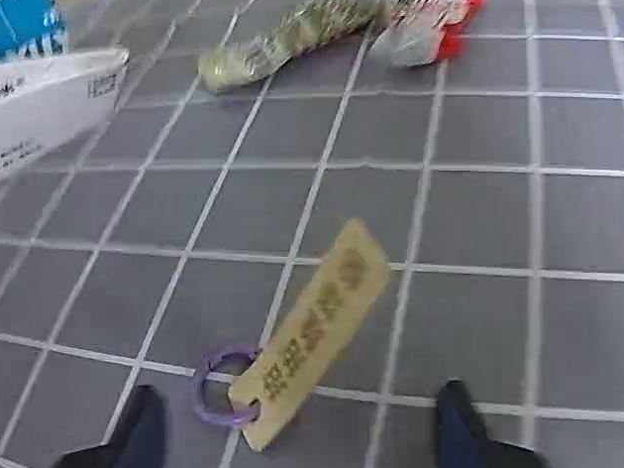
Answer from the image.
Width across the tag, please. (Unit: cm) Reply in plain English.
1.5 centimeters wide.
